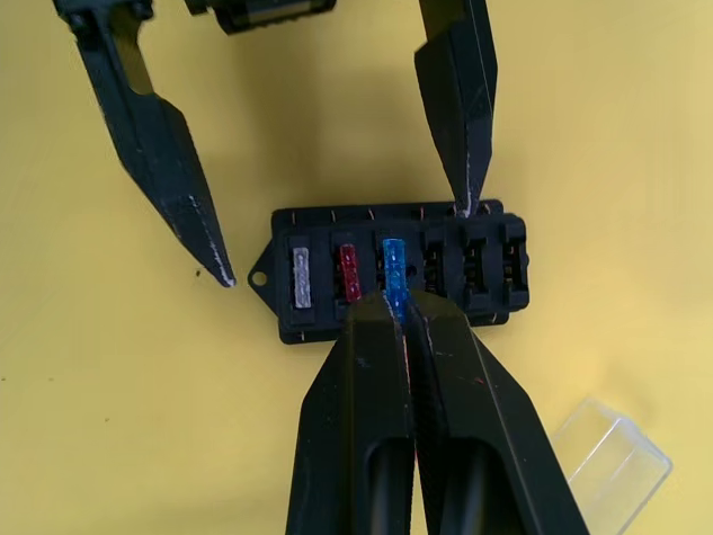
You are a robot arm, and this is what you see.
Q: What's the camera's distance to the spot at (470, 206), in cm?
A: approximately 13.0 centimetres
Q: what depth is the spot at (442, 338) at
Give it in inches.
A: approximately 2.9 inches
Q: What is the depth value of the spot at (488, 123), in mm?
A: approximately 121 millimetres
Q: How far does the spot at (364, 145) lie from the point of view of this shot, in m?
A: approximately 0.173 metres
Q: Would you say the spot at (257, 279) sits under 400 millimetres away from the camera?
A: yes
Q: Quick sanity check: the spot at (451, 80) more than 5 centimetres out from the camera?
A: yes
